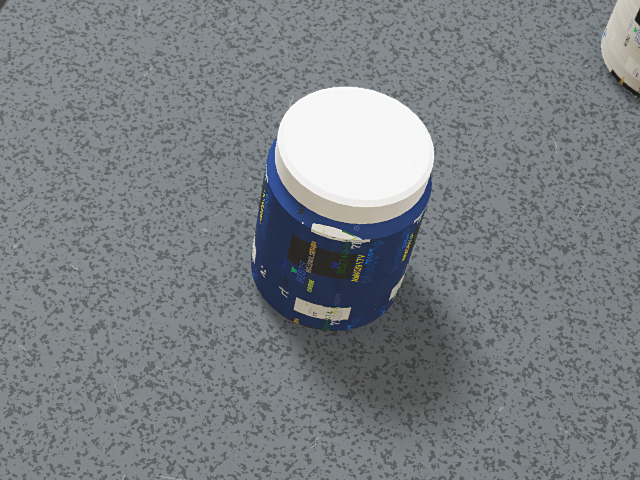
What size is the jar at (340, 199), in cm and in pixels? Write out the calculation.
Actual size ~ 10.9 cm
Edge pixels: (300, 324), (376, 92)
Size in pixels = sqrt((376 - 300)**2 + (324 - 92)**2) = 244 px
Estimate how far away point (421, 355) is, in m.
0.592
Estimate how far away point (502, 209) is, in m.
0.651
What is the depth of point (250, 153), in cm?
65.0
